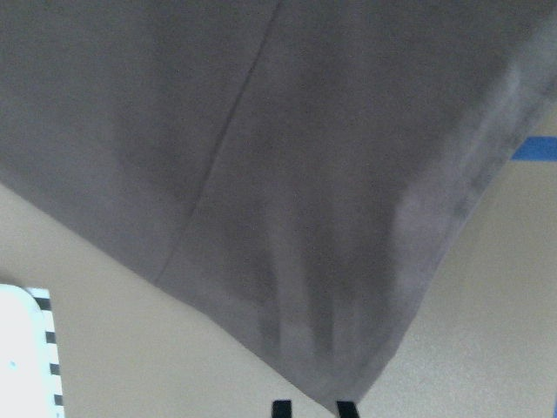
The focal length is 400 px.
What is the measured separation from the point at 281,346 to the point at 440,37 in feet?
0.51

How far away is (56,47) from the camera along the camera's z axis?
186 millimetres

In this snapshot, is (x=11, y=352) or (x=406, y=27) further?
(x=11, y=352)

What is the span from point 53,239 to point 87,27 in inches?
4.16

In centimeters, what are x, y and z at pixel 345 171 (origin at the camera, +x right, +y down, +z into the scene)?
(2.9, -1.6, 17.8)

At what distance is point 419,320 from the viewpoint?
0.618 ft

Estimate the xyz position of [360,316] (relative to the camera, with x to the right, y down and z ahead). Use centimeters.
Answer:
(3.8, 5.1, 19.0)

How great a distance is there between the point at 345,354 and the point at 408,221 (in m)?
0.07

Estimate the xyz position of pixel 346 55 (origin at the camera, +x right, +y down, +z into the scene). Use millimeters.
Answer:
(28, -64, 168)

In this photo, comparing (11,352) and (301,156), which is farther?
(11,352)

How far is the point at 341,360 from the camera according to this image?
0.20m

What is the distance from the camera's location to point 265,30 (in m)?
0.17

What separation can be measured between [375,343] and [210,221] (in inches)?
3.87

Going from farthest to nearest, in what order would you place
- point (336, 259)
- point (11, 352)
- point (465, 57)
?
point (11, 352), point (336, 259), point (465, 57)

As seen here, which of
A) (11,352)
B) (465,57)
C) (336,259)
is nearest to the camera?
(465,57)

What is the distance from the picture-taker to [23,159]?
200mm

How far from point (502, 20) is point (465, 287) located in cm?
11.3

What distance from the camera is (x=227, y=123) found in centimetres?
18.2

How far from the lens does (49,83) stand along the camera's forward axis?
190mm

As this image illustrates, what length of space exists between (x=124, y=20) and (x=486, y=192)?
0.578 ft

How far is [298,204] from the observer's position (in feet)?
0.60

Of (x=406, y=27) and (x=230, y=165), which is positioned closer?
(x=406, y=27)

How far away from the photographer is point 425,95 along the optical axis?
16.7 centimetres
